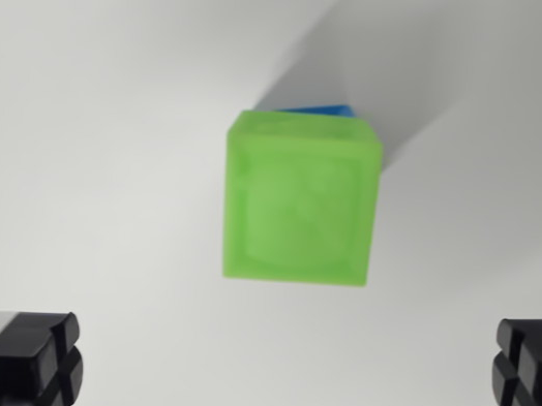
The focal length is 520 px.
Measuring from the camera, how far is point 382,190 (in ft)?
0.942

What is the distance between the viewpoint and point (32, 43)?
27.2 cm

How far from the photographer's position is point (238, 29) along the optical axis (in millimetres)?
264

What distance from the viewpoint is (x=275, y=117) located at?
0.229 meters

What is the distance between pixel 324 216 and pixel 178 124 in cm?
12.5

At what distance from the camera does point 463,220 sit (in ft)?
0.952

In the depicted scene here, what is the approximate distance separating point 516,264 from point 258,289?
5.93 inches

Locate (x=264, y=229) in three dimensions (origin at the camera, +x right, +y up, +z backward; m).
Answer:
(-0.002, -0.010, -0.192)

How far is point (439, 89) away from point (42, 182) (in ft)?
0.721

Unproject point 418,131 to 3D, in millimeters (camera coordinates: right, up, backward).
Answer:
(79, 38, -275)

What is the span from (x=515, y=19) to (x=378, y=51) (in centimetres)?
6.9

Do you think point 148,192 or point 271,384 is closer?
point 148,192

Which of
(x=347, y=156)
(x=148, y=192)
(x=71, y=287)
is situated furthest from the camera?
(x=71, y=287)

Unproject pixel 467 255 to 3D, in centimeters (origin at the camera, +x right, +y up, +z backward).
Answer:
(11.3, -3.0, -29.7)

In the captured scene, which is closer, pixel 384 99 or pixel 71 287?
pixel 384 99

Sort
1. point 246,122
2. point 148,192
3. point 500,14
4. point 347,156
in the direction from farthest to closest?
point 148,192 → point 500,14 → point 246,122 → point 347,156

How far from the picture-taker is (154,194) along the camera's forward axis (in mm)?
296

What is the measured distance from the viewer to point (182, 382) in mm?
336

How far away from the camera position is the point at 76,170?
29.4cm

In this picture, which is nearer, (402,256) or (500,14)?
(500,14)

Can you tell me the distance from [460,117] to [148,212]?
7.03 inches

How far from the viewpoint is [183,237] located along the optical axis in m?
0.303

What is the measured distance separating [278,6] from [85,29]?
0.321ft
